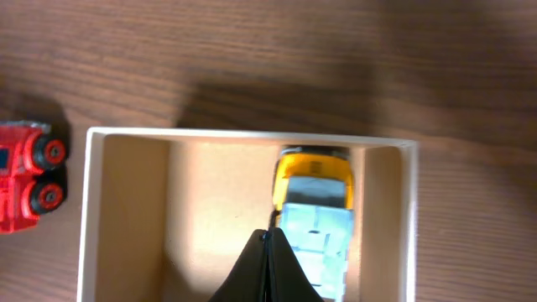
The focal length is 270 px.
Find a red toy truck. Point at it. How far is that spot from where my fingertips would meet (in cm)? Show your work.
Where the fingertips would meet: pixel (265, 249), depth ~ 9.5 cm
Red toy truck: pixel (24, 171), depth ~ 23.2 cm
Ahead = object depth - fingertip depth = 23.2 - 9.5 = 13.7 cm
Right of the fingertips ~ -20.7 cm
Down from the fingertips ~ -1.6 cm
Total distance = sqrt(ahead**2 + right**2 + down**2) = sqrt(13.7**2 + (-20.7)**2 + (-1.6)**2) = 24.9 cm
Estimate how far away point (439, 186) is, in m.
0.234
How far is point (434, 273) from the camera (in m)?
0.232
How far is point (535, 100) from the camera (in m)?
0.227
